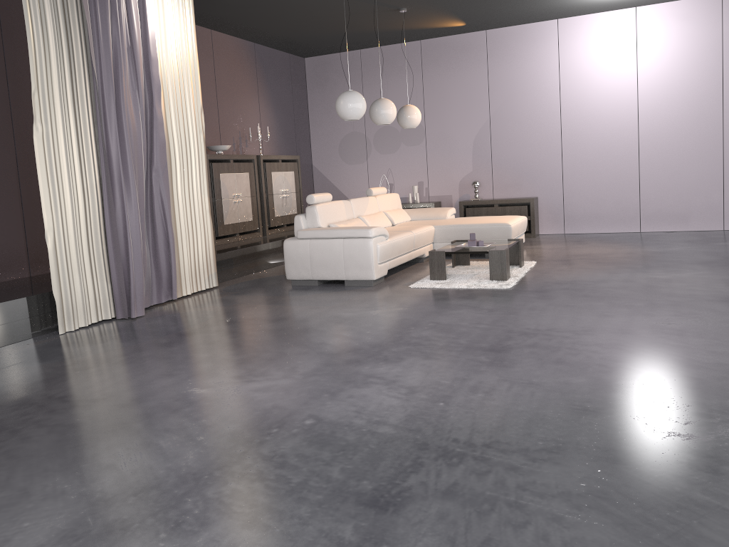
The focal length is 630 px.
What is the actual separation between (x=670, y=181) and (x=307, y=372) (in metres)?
6.94

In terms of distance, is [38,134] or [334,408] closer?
[334,408]

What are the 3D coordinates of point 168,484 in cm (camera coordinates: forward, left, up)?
(212, 66, -82)

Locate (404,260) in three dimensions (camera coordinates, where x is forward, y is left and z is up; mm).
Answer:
(6387, -400, -182)

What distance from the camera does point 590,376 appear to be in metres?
2.93

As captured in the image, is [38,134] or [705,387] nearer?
[705,387]

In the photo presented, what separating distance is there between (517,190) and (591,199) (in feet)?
3.36

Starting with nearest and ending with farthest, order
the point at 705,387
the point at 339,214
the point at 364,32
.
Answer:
the point at 705,387 < the point at 339,214 < the point at 364,32

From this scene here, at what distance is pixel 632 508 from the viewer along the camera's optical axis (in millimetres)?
1793

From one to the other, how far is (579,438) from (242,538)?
123cm

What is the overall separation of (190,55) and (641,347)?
4643 mm

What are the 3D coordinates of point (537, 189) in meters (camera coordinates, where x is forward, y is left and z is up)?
(9.13, -2.50, 0.76)

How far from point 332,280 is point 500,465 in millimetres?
4215

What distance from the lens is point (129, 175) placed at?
4935 millimetres

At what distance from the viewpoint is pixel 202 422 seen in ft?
8.76

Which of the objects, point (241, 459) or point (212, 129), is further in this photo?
point (212, 129)

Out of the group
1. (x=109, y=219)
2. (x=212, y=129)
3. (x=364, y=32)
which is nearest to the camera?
(x=109, y=219)

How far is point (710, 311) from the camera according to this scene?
400 cm

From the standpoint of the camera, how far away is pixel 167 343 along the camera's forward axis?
4.08 m

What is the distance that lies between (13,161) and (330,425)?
173 inches

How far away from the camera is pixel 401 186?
9.94m

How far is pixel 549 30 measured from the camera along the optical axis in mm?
8808

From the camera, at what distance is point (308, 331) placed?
4.17 meters
